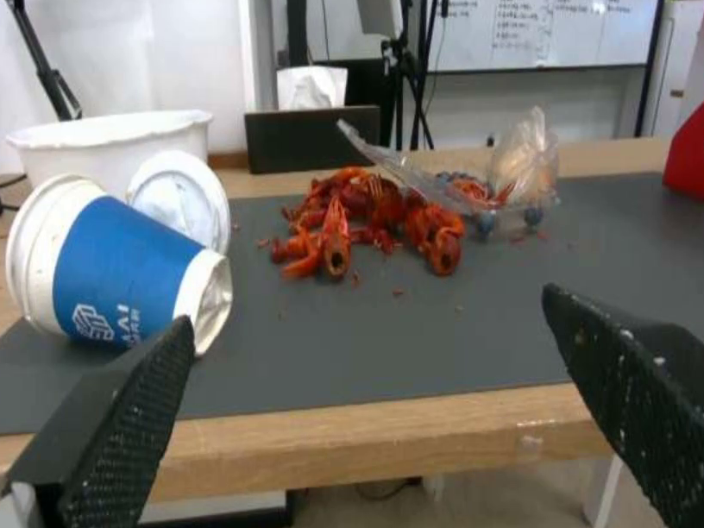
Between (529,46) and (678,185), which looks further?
(529,46)

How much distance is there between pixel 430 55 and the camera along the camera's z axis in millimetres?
2486

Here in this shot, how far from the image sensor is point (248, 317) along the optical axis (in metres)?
0.321

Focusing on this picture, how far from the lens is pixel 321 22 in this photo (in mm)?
2541

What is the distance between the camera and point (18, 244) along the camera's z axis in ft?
0.832

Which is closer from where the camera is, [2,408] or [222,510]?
[2,408]

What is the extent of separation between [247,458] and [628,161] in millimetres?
760

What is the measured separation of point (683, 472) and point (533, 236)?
413 mm

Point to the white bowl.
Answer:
(110,141)

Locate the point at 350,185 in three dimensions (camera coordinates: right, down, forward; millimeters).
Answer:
(-2, -71, 518)

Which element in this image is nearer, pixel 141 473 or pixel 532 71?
pixel 141 473

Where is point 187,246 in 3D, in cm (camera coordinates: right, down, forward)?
(-11.3, -0.9, 28.2)

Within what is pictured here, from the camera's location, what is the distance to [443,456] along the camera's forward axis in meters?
0.226

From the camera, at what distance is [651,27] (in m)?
2.666

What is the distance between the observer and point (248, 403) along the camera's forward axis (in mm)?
243

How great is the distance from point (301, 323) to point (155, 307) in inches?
4.07

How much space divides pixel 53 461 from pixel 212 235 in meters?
0.282

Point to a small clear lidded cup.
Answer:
[179,196]

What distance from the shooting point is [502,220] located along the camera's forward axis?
44.3 centimetres
